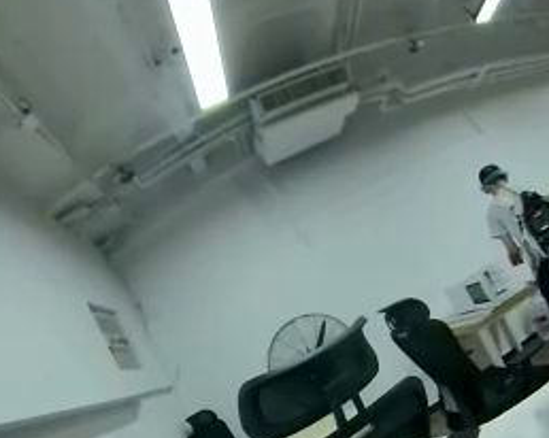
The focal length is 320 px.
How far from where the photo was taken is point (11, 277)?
57.02 inches

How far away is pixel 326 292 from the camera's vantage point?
10.237 ft

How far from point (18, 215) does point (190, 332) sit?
5.913 ft

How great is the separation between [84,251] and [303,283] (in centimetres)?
207.8

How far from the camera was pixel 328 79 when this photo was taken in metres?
3.018

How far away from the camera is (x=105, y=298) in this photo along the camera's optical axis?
2470mm

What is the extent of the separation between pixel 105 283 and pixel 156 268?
0.597 metres

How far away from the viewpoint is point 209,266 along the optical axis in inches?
126.50

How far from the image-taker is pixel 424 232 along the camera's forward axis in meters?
3.442

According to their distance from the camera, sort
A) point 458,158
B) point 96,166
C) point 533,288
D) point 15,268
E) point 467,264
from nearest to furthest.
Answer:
1. point 15,268
2. point 533,288
3. point 96,166
4. point 467,264
5. point 458,158

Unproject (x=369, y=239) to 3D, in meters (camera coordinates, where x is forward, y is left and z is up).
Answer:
(3.385, -0.984, -0.180)

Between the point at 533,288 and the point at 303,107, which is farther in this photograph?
the point at 303,107

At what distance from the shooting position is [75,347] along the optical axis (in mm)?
1591

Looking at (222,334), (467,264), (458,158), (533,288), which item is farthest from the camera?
(458,158)

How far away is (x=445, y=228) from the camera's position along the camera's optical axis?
347.6cm

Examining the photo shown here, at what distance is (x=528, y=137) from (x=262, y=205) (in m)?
3.917

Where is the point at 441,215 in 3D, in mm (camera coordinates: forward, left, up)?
(3543, -1854, 123)

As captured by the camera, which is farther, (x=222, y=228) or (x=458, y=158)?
(x=458, y=158)

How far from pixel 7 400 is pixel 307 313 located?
2.562 m

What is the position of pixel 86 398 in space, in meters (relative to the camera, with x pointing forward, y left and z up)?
(1.346, 1.011, -0.871)

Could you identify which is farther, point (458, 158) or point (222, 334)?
point (458, 158)

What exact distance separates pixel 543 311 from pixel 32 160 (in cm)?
481.4

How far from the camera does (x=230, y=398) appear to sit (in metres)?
2.630
